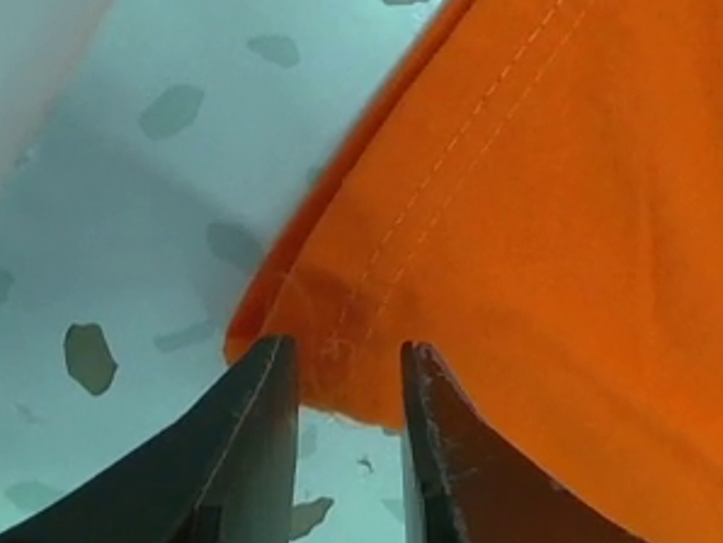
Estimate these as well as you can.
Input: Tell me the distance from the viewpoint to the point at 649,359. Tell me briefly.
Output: It's roughly 18.8 centimeters from the lens.
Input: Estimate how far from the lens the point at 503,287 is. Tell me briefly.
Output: Its depth is about 17.5 centimeters.
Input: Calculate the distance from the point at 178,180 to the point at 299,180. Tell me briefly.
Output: Somewhere around 2.0 centimeters.
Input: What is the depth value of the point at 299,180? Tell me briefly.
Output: Somewhere near 16.3 centimeters.
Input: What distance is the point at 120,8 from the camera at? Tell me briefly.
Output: 14.7 centimeters, roughly.
